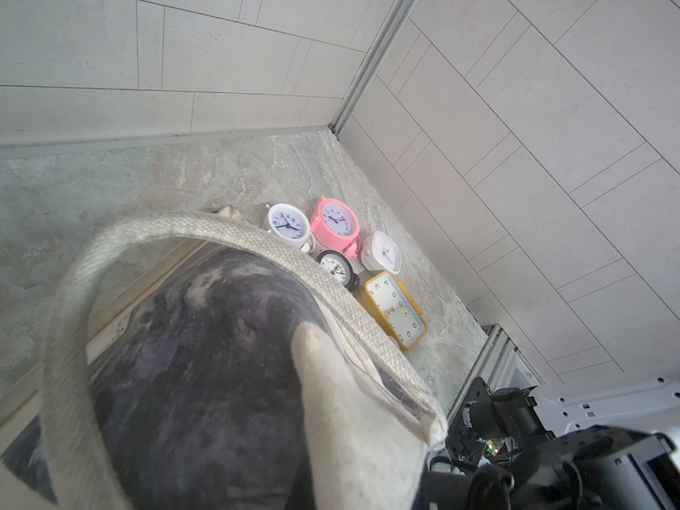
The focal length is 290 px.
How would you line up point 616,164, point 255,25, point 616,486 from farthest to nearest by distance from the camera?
point 616,164 > point 255,25 > point 616,486

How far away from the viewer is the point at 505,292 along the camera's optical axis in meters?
0.745

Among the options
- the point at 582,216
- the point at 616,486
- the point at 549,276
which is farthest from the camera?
the point at 549,276

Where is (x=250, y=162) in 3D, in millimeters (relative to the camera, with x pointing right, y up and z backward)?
(-193, 183, -610)

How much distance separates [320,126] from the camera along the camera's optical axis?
0.826 m

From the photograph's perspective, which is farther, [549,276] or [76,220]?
[549,276]

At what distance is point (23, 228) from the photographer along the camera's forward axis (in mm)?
345

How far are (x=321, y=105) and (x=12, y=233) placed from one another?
0.663m

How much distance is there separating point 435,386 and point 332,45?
71.6cm

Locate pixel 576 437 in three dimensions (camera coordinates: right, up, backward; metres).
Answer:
(0.200, -0.145, -0.242)

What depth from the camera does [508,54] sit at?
60.7 centimetres

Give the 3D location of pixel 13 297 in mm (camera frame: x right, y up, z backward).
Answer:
(-369, -45, -308)

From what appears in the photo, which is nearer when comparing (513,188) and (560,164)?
(560,164)

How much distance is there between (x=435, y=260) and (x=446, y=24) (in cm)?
52.6

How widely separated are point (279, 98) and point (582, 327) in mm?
856

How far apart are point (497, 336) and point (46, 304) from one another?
0.880m

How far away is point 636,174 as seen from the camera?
55.0 cm

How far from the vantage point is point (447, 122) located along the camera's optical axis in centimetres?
70.9

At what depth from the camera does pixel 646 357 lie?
614 millimetres

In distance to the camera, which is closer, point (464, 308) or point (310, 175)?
point (310, 175)

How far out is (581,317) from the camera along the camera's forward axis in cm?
66.3

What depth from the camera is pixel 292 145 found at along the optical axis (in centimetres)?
71.7

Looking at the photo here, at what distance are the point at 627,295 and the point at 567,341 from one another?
0.157 metres
